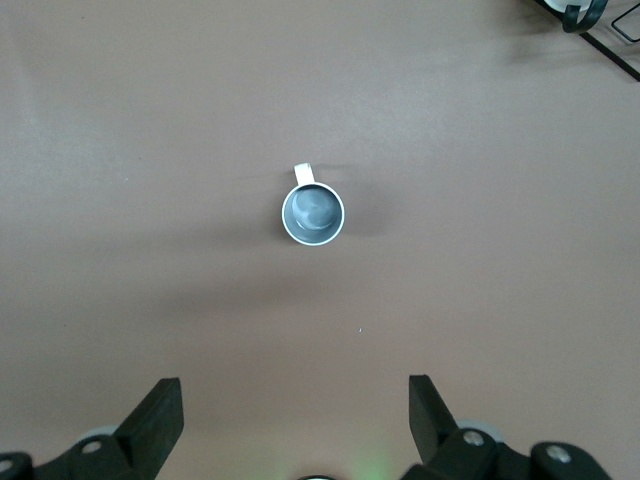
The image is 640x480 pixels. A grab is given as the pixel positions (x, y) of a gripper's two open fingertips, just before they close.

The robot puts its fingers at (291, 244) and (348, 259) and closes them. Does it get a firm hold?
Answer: No

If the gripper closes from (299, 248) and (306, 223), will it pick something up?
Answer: Yes

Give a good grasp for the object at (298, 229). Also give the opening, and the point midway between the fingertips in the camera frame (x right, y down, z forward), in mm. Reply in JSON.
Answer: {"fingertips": [[280, 214], [343, 231]], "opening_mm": 90, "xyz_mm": [-15, -25, 538]}

